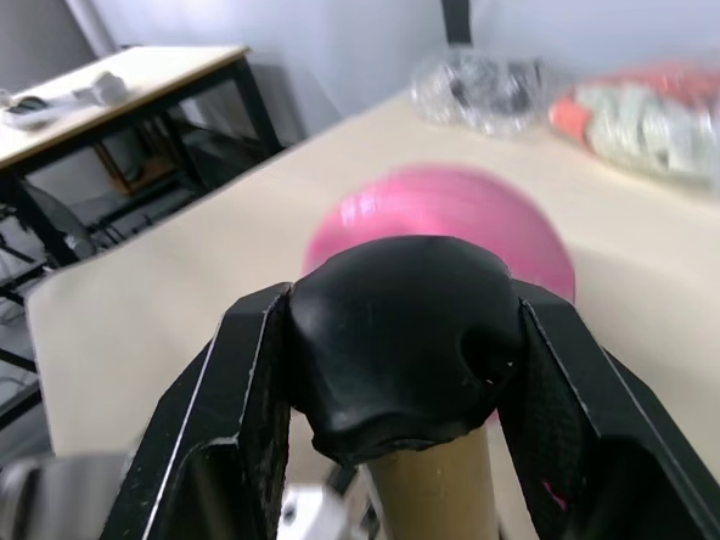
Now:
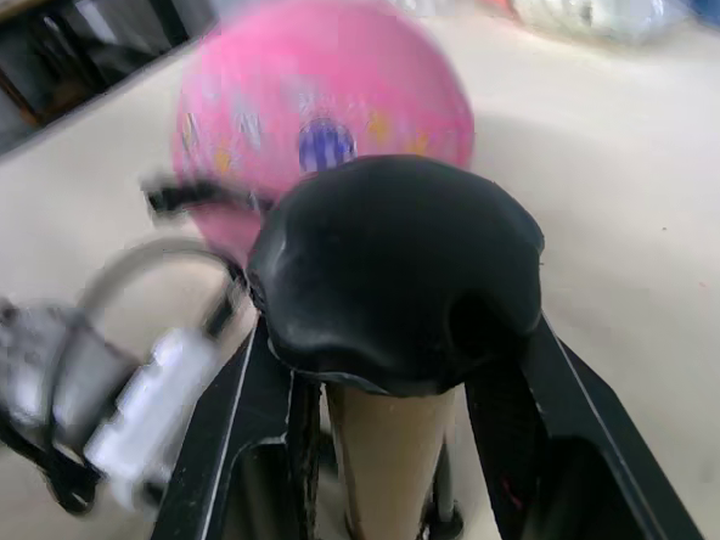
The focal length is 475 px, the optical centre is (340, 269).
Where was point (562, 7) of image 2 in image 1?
[639, 151]
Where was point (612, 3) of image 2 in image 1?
[688, 153]
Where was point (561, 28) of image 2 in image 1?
[638, 167]
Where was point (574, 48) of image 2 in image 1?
[651, 186]
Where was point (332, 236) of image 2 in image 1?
moved
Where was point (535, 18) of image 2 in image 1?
[612, 156]
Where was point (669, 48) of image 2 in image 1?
out of view
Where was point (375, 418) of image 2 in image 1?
on the gripper
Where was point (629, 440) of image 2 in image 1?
on the gripper
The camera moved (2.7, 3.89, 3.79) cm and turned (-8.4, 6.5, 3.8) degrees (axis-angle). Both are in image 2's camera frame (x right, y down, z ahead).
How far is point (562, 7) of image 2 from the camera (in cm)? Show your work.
In image 1: (639, 151)
Lens distortion: small
Corrected for the turn = (639, 151) rotated by (8.4, -6.5, -3.8) degrees = (571, 66)
Parallax in y = 66 − 7 = 59 px
Pixels from centre = 66 − 269 = -203 px
Depth = (focal length × move down − pixels from centre × move ahead) / parallax = (475 × 3.89 − (-203) × 3.79) / 59 = (1847.75 − (-769.37)) / 59 = 2617.12 / 59 = 44.4 cm
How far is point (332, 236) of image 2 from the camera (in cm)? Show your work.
In image 1: it moved, so can't triangulate
Depth ≈ 6.2 cm
